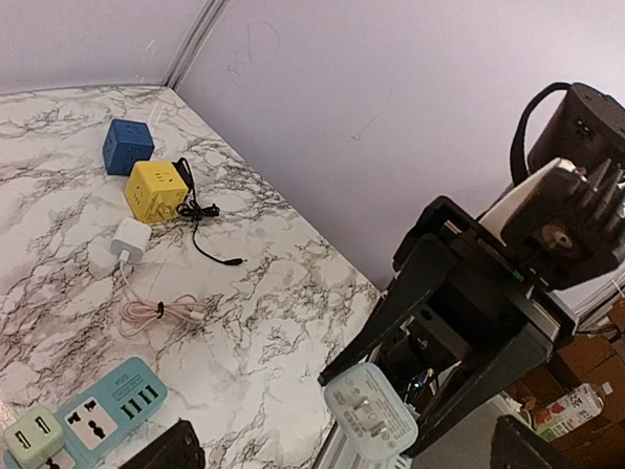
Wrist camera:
[request] Would shifting the gripper to the right, as the camera sees it, shrink its sideways misalignment with the plug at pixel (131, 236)?
[reply] No
[request] To tow the plug toward the nearer side edge of the picture, do you pull it right?
[reply] No
[request] To tow the yellow cube at pixel (154, 189) toward the nearer side edge of the picture, do you pull it right?
[reply] No
